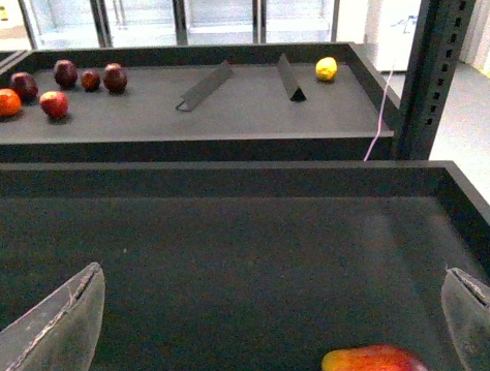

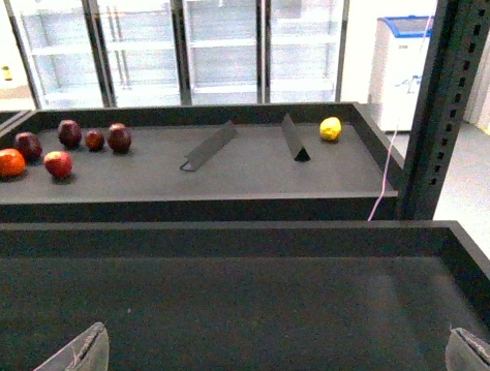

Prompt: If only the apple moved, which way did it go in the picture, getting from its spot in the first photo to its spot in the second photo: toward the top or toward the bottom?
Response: toward the bottom

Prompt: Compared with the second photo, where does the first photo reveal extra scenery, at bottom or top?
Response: bottom

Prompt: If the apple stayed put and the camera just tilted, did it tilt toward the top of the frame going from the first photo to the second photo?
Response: yes

